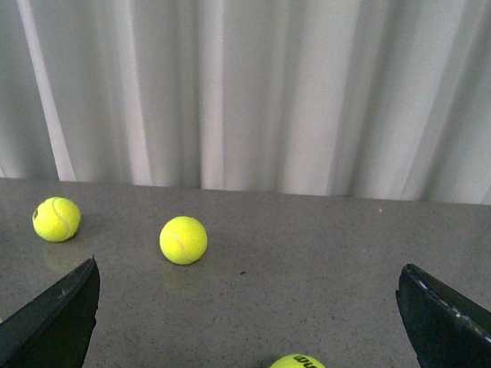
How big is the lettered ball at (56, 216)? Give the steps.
Real size ≈ 6.7 cm
Edge pixels: (56, 197), (56, 241)
Size in pixels = 241 − 197 = 44 px
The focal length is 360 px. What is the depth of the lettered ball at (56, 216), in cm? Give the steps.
Depth = focal length × real size / size in pixels = 360 × 6.7 / 44 = 54.8 cm
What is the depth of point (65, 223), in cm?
53.8
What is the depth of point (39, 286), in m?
0.48
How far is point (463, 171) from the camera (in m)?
0.67
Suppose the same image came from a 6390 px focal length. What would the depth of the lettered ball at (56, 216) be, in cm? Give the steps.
Depth = focal length × real size / size in pixels = 6390 × 6.7 / 44 = 973.0 cm
